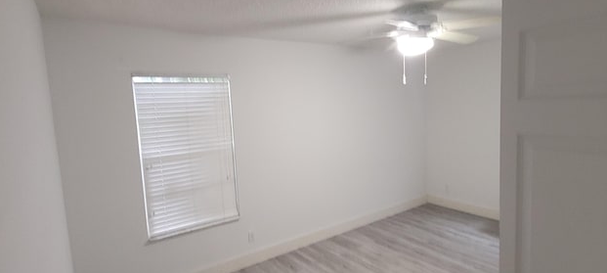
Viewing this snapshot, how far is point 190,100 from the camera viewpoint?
2828mm

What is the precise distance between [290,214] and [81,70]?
2282 mm

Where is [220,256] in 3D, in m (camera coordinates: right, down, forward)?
(-0.78, 1.12, 3.08)

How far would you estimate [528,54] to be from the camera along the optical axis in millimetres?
1168

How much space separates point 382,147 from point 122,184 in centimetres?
306

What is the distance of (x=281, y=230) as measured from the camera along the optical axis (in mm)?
3484

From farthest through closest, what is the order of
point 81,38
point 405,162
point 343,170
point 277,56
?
point 405,162
point 343,170
point 277,56
point 81,38

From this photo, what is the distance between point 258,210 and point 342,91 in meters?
1.65

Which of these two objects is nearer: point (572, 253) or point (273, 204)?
point (572, 253)

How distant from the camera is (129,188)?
2.59m

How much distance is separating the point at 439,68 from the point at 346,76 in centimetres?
163

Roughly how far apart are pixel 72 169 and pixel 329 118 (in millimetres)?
2445

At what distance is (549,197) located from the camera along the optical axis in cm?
114

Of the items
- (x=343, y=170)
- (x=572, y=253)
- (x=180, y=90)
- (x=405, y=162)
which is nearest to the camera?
(x=572, y=253)

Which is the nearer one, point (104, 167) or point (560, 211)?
point (560, 211)

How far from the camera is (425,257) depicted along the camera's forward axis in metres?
3.26

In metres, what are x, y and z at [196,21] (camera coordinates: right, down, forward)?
(-0.79, -0.86, 2.44)

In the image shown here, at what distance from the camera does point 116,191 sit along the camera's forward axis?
2.54 m

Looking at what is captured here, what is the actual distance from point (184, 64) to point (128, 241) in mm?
1494

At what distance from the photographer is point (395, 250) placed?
135 inches

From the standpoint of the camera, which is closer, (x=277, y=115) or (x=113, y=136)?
(x=113, y=136)

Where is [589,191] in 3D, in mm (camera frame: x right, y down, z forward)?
(902, 172, 1040)

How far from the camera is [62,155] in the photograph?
2310mm
